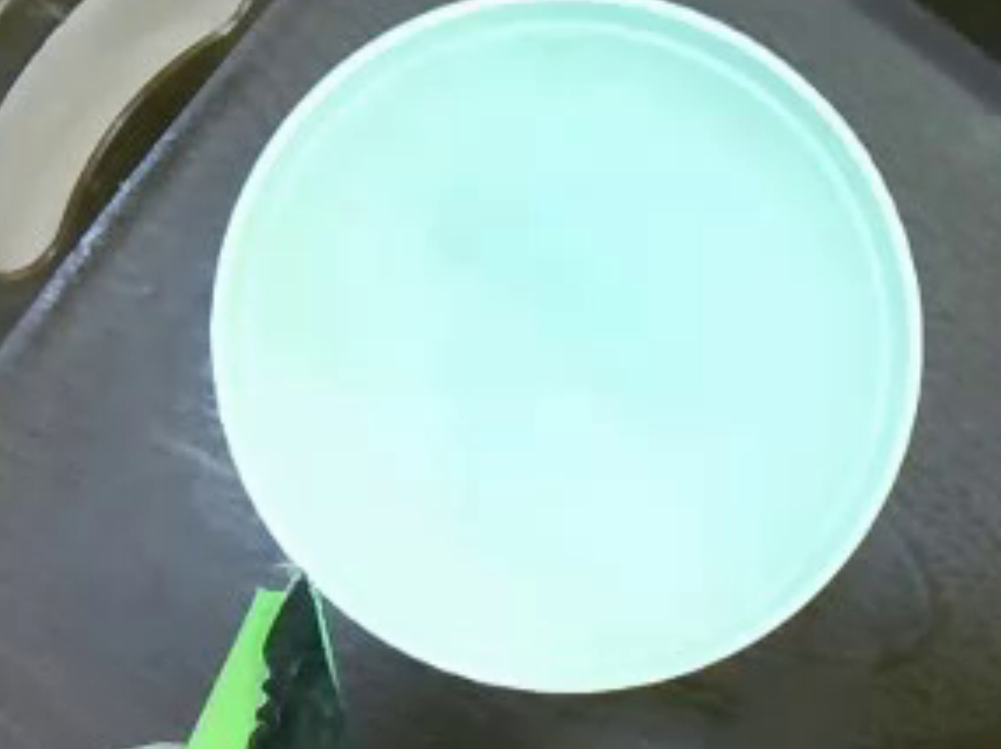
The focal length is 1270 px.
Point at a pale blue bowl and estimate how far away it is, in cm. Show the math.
Pixel: (565, 288)
Opposite edges: (211, 341), (918, 341)
Span in pixels = 918 - 211 = 707 px
Real span ≈ 11.2 cm
Distance = focal length * real span / span in pixels = 1270 * 11.2 / 707 = 20.1 cm
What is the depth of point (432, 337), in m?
0.200
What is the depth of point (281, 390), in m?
0.191
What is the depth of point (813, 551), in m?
0.196
